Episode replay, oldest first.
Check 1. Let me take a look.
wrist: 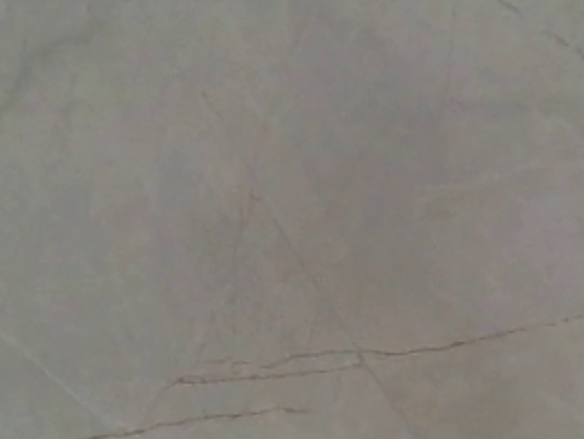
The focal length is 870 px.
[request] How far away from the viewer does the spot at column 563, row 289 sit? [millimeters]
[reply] 130
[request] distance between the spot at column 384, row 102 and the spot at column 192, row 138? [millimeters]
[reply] 29
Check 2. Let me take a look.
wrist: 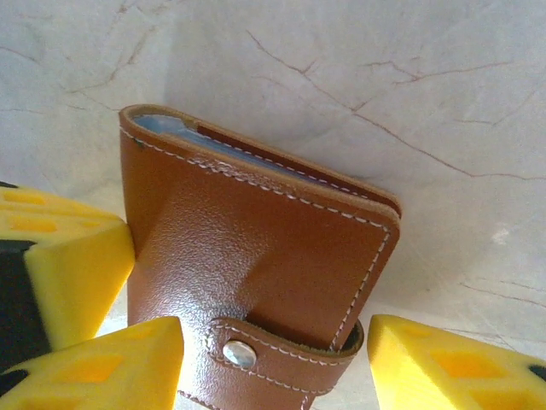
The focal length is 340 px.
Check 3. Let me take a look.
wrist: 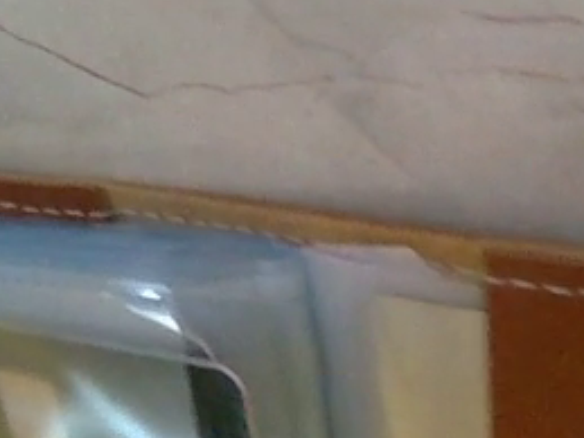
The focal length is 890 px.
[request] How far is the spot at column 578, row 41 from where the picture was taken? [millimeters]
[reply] 68
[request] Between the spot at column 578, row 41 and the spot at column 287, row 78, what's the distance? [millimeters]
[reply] 27
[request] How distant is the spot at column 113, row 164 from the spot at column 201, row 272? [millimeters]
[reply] 19
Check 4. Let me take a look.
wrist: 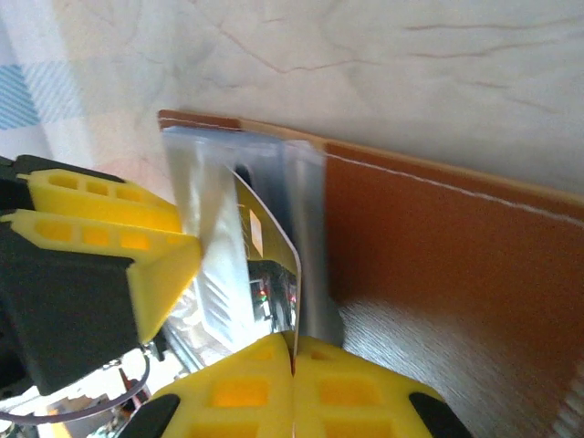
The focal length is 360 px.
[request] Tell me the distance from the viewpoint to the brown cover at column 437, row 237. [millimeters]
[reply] 68
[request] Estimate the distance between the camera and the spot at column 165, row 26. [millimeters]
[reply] 131
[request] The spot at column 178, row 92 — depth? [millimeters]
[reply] 141
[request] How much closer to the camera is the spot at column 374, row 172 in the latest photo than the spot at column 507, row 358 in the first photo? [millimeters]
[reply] 57
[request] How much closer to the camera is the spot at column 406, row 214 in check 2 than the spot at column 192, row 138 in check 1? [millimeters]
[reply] 48
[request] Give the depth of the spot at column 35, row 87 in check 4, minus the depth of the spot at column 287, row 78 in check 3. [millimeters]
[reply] 355
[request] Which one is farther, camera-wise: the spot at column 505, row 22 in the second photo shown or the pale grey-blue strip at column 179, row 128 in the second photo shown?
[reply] pale grey-blue strip at column 179, row 128 in the second photo shown
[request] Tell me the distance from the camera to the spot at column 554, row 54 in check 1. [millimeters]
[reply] 128
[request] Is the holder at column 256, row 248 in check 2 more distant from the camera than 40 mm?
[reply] yep
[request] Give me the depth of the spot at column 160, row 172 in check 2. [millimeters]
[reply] 79
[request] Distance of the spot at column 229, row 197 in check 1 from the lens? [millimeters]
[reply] 133
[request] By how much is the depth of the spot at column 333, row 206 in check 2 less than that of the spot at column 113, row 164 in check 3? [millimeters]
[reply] 28
